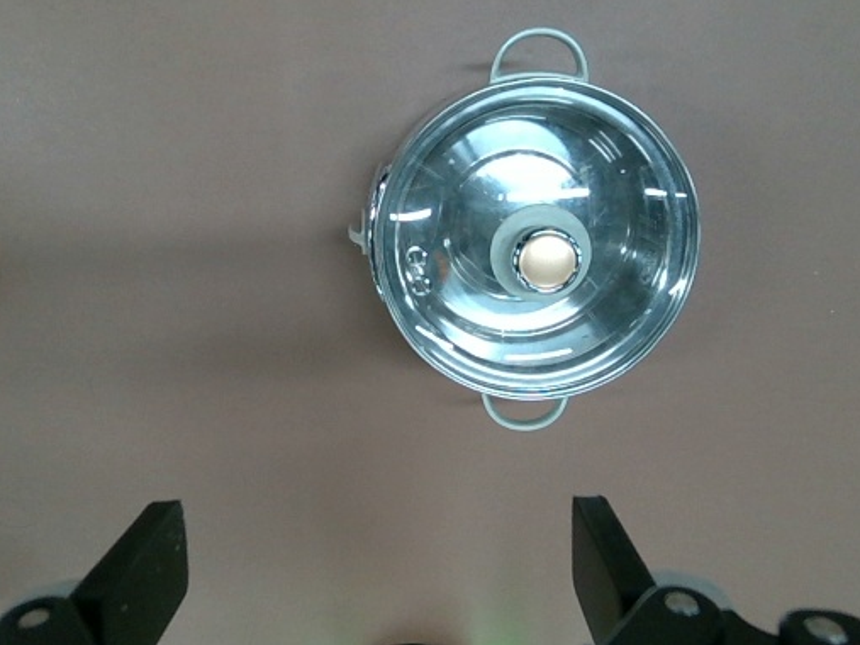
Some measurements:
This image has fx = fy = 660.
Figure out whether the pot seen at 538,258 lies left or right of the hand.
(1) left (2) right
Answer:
2
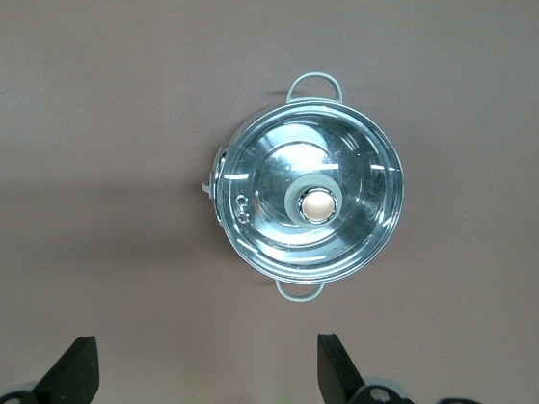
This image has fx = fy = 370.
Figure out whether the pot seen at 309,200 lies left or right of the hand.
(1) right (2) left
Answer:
1
